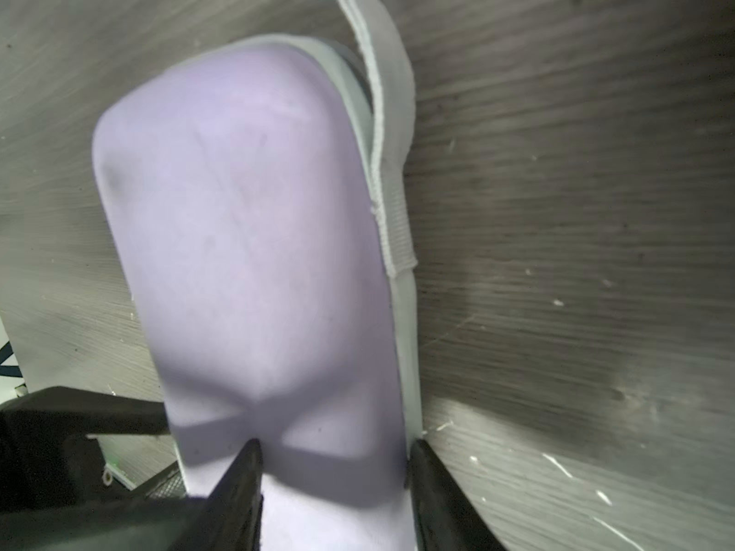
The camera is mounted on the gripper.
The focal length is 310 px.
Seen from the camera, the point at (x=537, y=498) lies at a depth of 4.1 inches.
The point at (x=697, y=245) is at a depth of 2.8 inches.
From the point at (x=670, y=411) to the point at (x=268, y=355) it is 4.0 inches.
